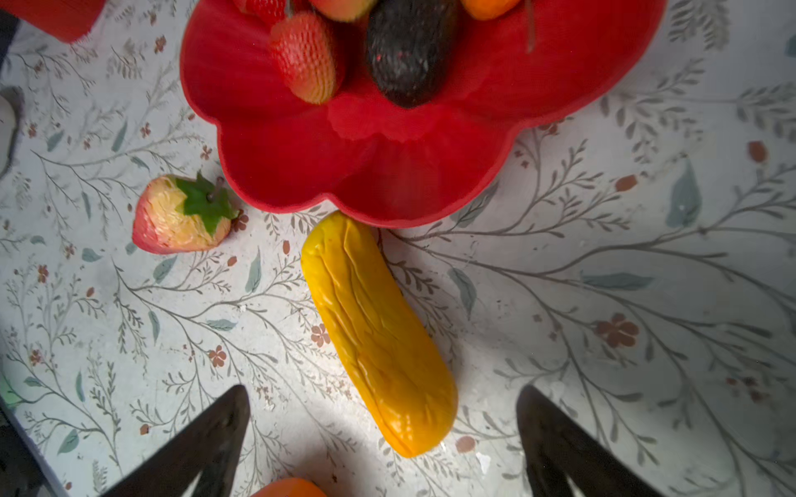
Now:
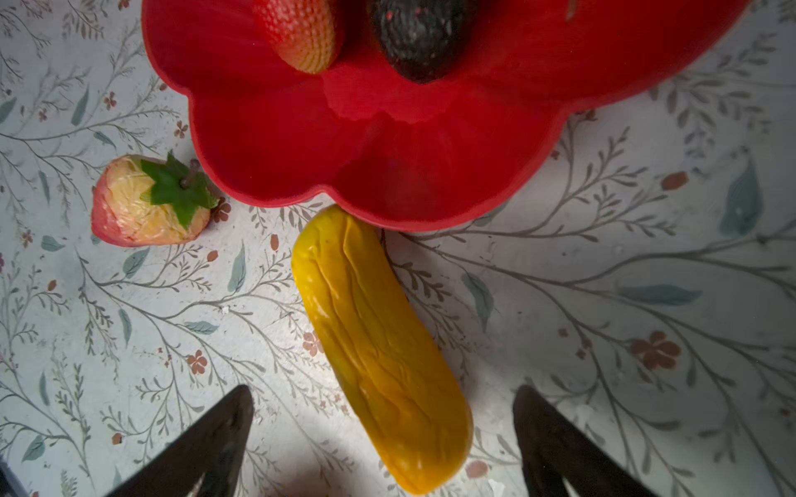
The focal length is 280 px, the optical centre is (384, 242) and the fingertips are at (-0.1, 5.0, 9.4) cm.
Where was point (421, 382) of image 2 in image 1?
[410, 357]
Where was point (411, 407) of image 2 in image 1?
[400, 377]
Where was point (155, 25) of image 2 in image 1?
[190, 69]
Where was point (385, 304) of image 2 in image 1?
[380, 293]
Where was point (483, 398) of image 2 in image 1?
[469, 379]
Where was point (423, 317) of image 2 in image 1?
[415, 308]
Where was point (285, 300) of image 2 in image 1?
[295, 298]
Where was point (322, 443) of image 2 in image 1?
[328, 426]
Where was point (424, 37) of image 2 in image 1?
[406, 73]
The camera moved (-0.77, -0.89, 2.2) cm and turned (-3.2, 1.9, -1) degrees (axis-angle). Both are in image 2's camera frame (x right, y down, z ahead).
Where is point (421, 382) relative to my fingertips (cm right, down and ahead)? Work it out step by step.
In image 1: (410, 357)
Lens distortion: small
Without the rotation = (410, 357) rotated by (3.2, -1.9, 1) degrees = (398, 339)
Parallax in y = 339 - 382 = -43 px
Pixels from centre = 339 - 242 = 97 px
Depth = (focal length * move down - pixels from centre * move ahead) / parallax = (280 * (-0.89) - 97 * 2.2) / (-43) = (-249.2 - 213.4) / (-43) = -462.6 / (-43) = 10.8 cm
Right of the camera: about 1.4 cm
Down from the camera: about 5.1 cm
From the fingertips = (right, down, depth) - fingertips = (1.4, 5.1, 10.8) - (-0.1, 5.0, 9.4) = (1.5, 0.1, 1.4) cm
Would the fingertips close on that exact spot? maybe
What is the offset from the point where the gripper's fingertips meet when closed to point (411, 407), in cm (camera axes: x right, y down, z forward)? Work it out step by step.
In image 1: (400, 377)
Lens distortion: small
Without the rotation = (400, 377) rotated by (3.2, -1.9, 1) degrees = (388, 358)
Parallax in y = 358 - 407 = -49 px
Pixels from centre = 358 - 242 = 116 px
Depth = (focal length * move down - pixels from centre * move ahead) / parallax = (280 * (-0.89) - 116 * 2.2) / (-49) = (-249.2 - 255.2) / (-49) = -504.4 / (-49) = 10.3 cm
Right of the camera: about 1.0 cm
Down from the camera: about 5.7 cm
From the fingertips = (right, down, depth) - fingertips = (1.0, 5.7, 10.3) - (-0.1, 5.0, 9.4) = (1.1, 0.7, 0.9) cm
Would the fingertips close on that exact spot? yes
